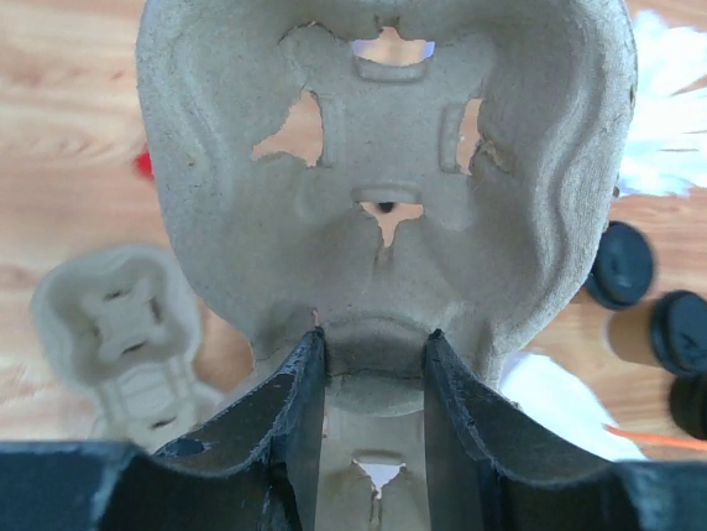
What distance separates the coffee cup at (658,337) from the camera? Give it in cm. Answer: 52.0 centimeters
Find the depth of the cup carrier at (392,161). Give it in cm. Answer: 14.1 centimeters
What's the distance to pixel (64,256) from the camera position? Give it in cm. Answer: 45.8 centimeters
